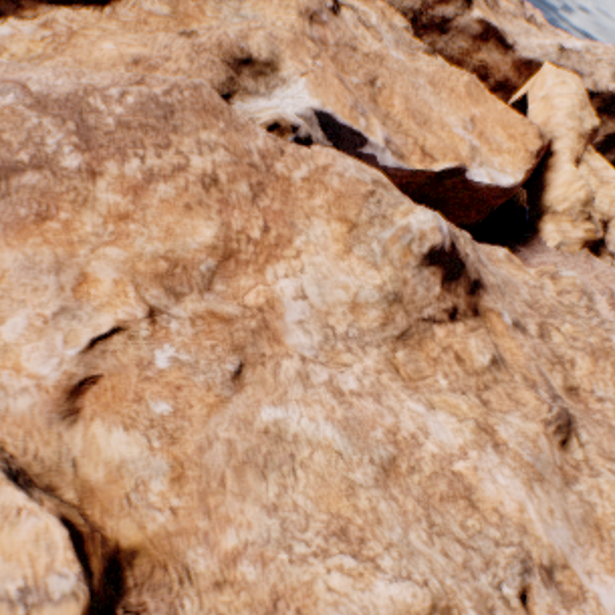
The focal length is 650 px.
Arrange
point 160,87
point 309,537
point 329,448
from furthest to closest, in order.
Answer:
1. point 160,87
2. point 329,448
3. point 309,537

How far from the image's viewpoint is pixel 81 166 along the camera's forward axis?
21288mm

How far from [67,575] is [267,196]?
636 inches

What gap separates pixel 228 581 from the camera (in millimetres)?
15052

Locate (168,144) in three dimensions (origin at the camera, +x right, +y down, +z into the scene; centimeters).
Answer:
(-503, -587, 2392)

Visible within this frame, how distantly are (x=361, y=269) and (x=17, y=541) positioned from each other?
1612 centimetres

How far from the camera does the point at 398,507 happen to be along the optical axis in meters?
18.4

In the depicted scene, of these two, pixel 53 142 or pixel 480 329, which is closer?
pixel 53 142

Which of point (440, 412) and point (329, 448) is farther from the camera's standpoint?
point (440, 412)

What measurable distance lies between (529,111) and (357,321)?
3731 cm

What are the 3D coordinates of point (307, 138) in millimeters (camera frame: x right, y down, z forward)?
(23, -7216, 28294)

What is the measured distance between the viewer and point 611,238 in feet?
161

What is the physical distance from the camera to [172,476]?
16685mm

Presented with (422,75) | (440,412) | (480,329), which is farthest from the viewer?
(422,75)

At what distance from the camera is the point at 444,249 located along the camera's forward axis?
86.1ft

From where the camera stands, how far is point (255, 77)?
30263mm

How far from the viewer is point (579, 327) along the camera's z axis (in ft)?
106

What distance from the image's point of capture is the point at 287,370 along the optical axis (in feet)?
69.6

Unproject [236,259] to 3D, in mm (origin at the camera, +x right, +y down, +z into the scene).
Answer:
(-2489, -1663, 23103)

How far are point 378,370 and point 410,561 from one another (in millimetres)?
8154

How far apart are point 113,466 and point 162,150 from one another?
40.0ft

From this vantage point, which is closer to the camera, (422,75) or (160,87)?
(160,87)

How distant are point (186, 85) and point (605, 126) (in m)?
47.0
